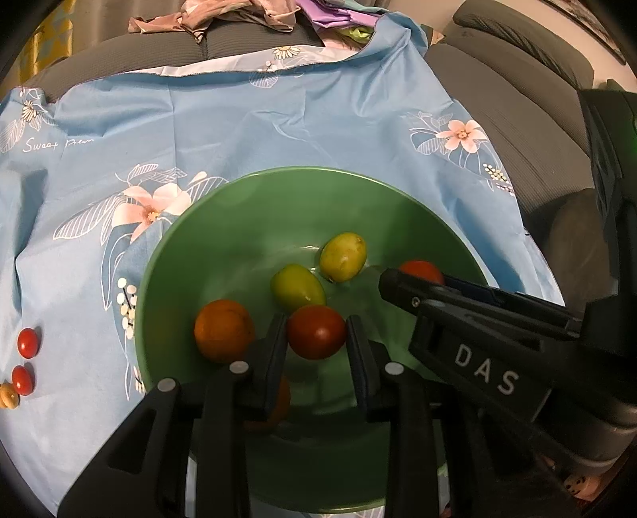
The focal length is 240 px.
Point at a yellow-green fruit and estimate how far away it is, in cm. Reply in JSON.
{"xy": [343, 256], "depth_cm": 18.7}
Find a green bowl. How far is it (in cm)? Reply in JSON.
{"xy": [323, 461], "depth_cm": 10.2}
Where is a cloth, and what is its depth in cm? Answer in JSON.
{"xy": [131, 137], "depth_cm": 27.1}
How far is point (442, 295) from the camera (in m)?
0.083
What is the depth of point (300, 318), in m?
0.111
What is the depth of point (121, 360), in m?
0.124
